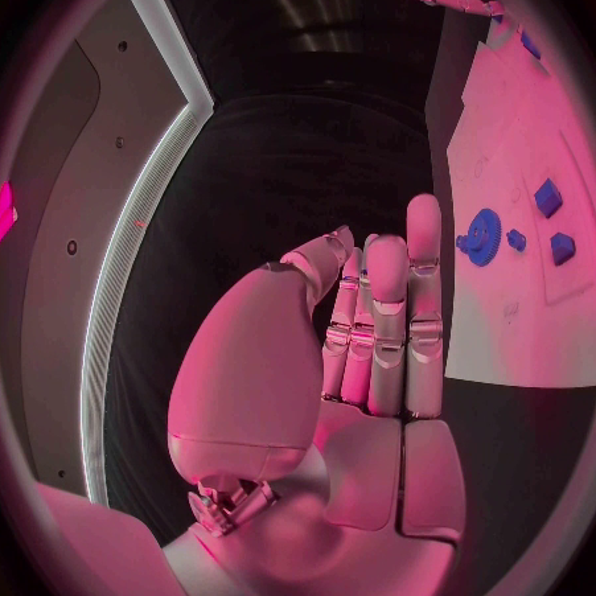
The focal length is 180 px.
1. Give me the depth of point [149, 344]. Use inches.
Looks like 34.1 inches.
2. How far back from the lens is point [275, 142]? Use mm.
Looks like 872 millimeters.
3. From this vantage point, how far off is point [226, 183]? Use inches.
About 36.0 inches.
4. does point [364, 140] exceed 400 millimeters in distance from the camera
yes
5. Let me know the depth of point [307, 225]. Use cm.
73.0 centimeters, roughly.
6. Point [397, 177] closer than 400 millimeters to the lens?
no
